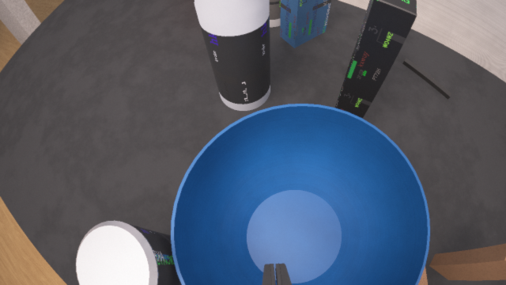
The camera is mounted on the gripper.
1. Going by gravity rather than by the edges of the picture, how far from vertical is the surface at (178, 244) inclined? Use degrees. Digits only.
2
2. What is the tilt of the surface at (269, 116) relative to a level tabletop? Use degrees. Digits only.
89
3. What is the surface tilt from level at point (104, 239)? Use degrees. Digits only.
0
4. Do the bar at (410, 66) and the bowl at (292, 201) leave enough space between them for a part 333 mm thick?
No
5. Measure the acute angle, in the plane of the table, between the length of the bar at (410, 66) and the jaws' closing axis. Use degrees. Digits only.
45
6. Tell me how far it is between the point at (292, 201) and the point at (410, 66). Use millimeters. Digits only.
270
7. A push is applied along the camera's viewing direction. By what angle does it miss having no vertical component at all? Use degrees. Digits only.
65
